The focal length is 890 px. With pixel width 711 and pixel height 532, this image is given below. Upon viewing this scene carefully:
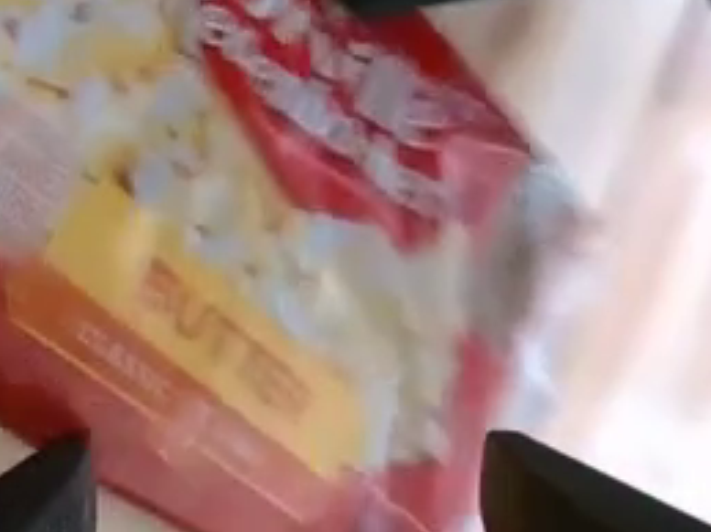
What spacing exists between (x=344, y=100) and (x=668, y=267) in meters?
0.153

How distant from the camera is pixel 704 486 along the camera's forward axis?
30.5cm

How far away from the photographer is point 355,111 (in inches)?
5.93

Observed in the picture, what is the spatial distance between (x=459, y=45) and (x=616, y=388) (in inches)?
4.48

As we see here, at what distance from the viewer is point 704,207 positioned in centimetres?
28.3

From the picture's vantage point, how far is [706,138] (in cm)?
27.9

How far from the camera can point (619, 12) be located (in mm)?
235

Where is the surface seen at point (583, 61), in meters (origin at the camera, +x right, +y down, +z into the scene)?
(0.053, -0.048, 0.225)

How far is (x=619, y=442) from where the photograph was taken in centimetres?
25.9

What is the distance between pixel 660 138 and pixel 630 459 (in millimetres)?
90

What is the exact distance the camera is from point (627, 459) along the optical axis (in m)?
0.264

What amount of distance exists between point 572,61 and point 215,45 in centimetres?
11.6

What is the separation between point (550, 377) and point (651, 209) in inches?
2.47

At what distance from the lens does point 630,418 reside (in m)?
0.263

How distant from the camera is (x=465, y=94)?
0.563 feet

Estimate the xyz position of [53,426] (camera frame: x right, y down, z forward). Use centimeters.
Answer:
(-4.0, 2.1, 11.2)

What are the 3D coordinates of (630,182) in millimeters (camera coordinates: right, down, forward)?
(70, -22, 248)
